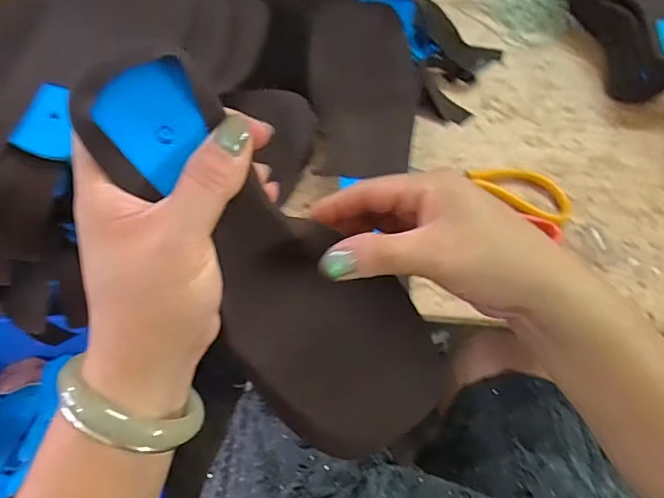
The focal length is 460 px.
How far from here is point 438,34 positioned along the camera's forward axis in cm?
59.3

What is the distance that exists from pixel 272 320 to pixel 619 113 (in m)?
0.516

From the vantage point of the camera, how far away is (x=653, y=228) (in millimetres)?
470

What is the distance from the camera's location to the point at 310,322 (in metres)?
0.267

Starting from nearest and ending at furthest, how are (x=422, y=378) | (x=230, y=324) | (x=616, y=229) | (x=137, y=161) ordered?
(x=137, y=161)
(x=230, y=324)
(x=422, y=378)
(x=616, y=229)

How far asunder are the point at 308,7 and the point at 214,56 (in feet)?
0.365

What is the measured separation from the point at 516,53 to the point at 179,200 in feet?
1.858

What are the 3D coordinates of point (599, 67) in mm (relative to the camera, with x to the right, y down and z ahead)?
(331, -224, 587)

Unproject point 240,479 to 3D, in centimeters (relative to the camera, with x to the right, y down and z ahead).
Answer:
(-9.0, 22.5, 45.2)

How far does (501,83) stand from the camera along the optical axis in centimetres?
57.5

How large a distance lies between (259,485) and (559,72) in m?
0.587

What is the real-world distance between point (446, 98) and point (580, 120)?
154mm

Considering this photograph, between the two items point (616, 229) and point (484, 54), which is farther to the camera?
point (484, 54)

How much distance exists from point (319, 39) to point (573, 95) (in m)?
0.316

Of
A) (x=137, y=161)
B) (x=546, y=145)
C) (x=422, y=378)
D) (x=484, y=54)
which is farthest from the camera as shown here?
(x=484, y=54)

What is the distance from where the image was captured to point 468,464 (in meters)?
0.501

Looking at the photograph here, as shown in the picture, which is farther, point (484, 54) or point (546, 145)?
point (484, 54)

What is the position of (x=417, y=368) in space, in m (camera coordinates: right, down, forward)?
(0.051, 0.072, 0.281)

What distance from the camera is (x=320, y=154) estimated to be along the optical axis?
0.488m

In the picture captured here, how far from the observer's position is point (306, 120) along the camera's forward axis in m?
0.495

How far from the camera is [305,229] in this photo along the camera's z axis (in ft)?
0.817

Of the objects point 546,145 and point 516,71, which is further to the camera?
point 516,71

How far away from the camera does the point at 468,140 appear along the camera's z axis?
540 mm
